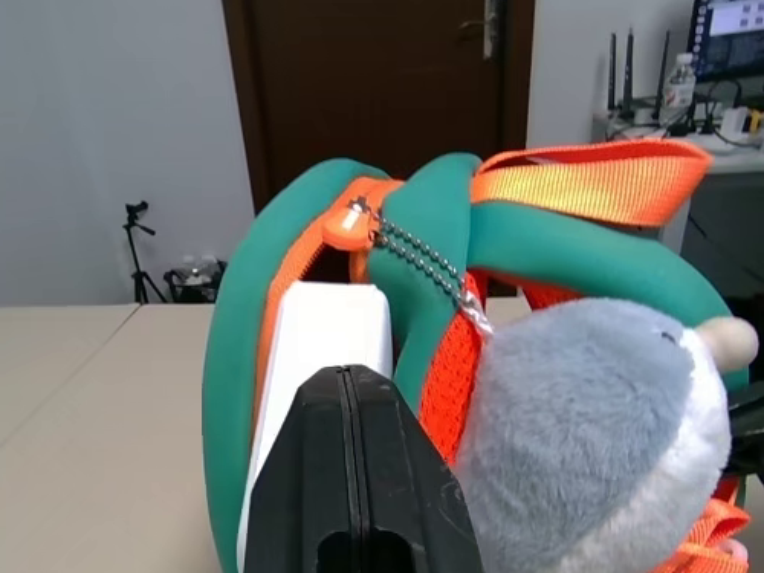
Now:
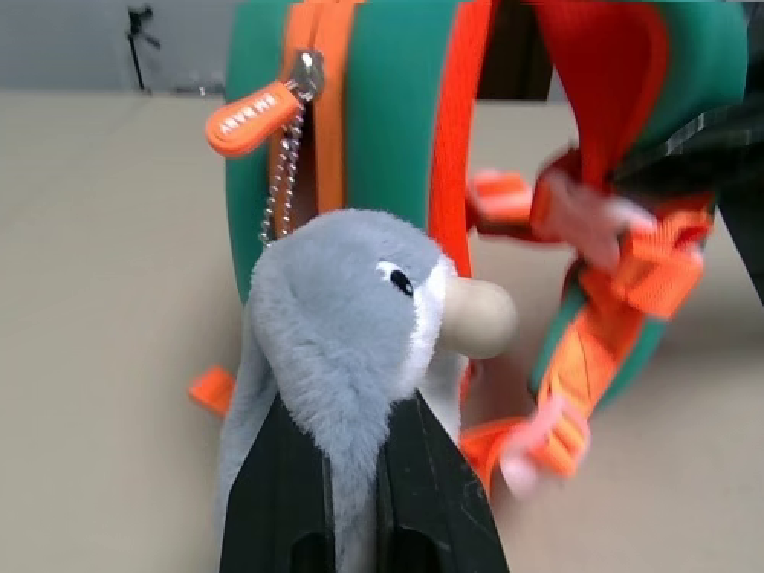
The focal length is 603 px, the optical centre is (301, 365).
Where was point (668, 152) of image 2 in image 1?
hidden
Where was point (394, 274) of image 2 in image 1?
moved
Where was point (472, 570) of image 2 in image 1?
on the gripper
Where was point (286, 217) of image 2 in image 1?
hidden
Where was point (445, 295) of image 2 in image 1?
moved
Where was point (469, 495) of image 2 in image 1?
on the gripper
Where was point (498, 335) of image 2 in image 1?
moved
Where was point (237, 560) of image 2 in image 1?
on the gripper
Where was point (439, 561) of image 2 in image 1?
on the gripper
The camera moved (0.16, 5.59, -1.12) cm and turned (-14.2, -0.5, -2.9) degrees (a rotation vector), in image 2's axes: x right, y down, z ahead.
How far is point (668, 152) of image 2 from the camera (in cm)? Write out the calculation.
In image 1: hidden, so can't triangulate
Estimated depth ~ 19.9 cm
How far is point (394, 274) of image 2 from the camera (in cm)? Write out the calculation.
In image 1: it moved, so can't triangulate
Estimated depth ~ 11.1 cm
